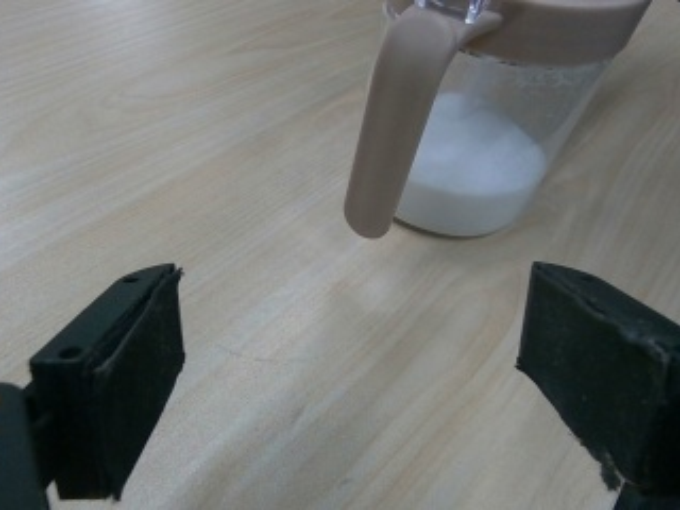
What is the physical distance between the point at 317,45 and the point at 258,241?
16.9cm

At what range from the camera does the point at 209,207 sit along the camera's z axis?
0.184 meters

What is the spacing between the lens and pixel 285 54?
0.903 ft

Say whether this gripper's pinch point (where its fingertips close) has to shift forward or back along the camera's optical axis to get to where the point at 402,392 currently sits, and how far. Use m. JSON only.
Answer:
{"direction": "forward", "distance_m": 0.031}

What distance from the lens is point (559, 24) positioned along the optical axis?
0.403 feet

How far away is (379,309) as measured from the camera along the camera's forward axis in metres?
0.164

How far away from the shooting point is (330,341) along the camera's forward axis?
152mm

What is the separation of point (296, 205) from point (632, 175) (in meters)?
0.170

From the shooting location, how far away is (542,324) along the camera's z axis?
0.286ft

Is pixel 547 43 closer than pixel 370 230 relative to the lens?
Yes

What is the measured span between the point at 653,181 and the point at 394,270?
15.3 cm

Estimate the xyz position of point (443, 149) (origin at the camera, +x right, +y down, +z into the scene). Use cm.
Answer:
(3.5, -3.6, 16.1)

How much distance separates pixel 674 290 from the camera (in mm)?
187

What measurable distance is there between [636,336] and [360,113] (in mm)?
198

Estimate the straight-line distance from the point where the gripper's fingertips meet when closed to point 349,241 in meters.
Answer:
0.071

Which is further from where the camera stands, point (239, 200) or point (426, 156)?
point (239, 200)

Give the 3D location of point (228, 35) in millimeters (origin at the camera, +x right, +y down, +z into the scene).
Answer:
(-70, -138, 283)

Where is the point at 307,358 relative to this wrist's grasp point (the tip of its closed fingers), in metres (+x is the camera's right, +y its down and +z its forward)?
(-0.015, 0.027, 0.034)

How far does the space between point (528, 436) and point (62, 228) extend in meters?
0.175

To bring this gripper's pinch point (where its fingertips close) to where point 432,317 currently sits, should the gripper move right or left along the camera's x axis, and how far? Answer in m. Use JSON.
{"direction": "right", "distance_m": 0.028}

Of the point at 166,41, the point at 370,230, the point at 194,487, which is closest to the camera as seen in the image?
the point at 194,487

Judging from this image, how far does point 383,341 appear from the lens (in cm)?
15.5

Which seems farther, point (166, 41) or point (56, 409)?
point (166, 41)

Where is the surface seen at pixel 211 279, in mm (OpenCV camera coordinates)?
(-46, 9, 162)

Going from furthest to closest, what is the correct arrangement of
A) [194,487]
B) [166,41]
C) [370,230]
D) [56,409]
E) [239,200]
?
[166,41]
[239,200]
[370,230]
[194,487]
[56,409]

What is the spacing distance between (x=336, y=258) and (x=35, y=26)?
0.240 meters

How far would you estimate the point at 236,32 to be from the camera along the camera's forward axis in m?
0.286
